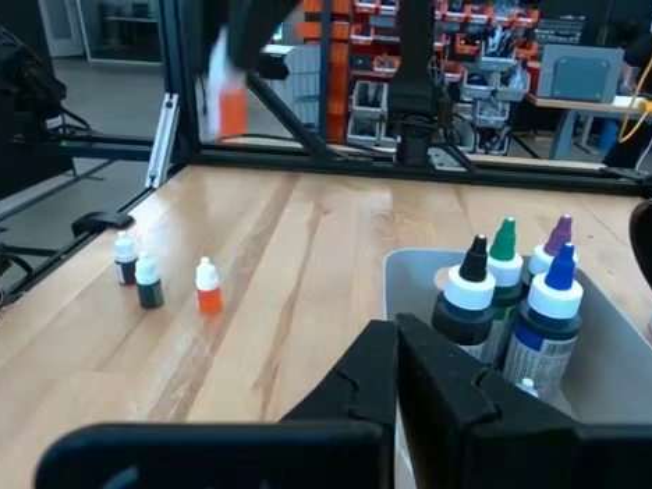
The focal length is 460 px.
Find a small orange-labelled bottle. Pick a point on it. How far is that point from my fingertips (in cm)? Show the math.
Where the fingertips would meet: pixel (396, 332), depth: about 10.9 cm
Small orange-labelled bottle: pixel (211, 301), depth: about 36.8 cm
Ahead = object depth - fingertip depth = 36.8 - 10.9 = 25.9 cm
Right of the fingertips: about -12.4 cm
Down from the fingertips: about 1.9 cm
Distance = sqrt(ahead^2 + right^2 + down^2) = sqrt(25.9^2 + (-12.4)^2 + 1.9^2) = 28.8 cm
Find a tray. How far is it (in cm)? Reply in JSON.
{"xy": [622, 385], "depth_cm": 25.7}
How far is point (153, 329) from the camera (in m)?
0.353
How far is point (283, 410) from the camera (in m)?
0.289
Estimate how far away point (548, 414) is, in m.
0.061
